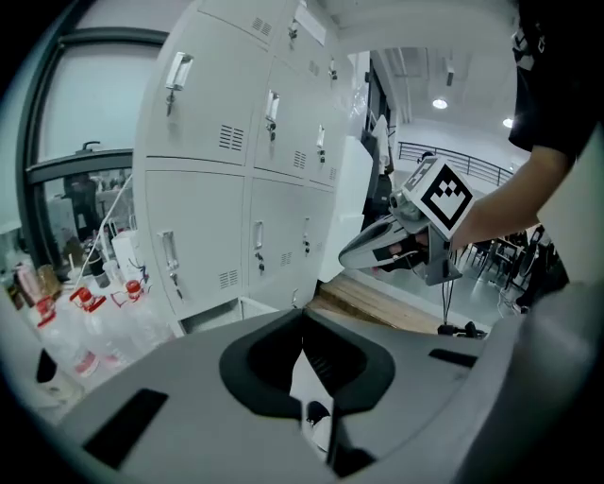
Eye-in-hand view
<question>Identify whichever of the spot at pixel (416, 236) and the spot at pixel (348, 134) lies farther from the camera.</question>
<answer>The spot at pixel (348, 134)</answer>
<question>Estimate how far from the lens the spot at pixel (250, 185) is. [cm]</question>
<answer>43.0 cm</answer>
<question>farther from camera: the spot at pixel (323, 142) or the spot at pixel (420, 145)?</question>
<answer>The spot at pixel (420, 145)</answer>
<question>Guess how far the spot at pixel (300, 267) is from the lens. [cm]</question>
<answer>84.0 cm</answer>
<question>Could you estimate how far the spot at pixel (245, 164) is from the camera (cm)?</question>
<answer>39.0 cm</answer>
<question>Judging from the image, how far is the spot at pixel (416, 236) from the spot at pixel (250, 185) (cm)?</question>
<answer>44.9 cm</answer>
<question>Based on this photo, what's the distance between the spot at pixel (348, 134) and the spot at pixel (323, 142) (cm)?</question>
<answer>35.5 cm</answer>
